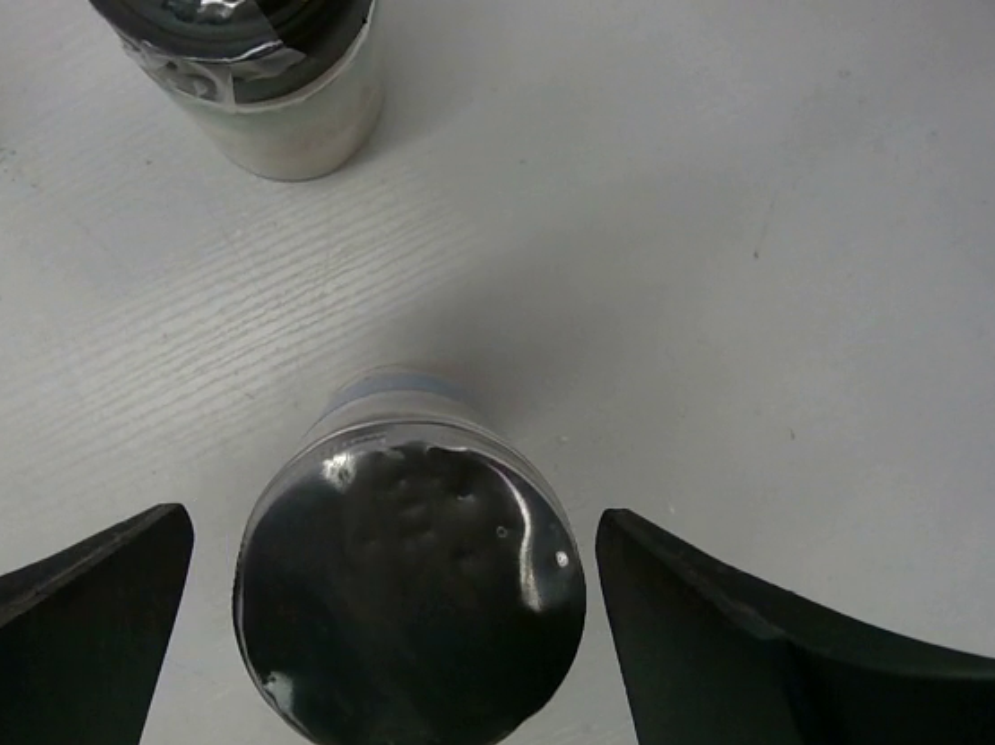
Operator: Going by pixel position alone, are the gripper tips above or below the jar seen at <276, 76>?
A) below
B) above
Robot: A
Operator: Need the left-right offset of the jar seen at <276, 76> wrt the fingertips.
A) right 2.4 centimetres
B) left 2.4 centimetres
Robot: B
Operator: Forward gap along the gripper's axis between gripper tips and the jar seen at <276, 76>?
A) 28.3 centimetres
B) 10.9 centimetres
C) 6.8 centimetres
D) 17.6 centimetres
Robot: C
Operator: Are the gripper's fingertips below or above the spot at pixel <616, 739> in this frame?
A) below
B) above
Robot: B
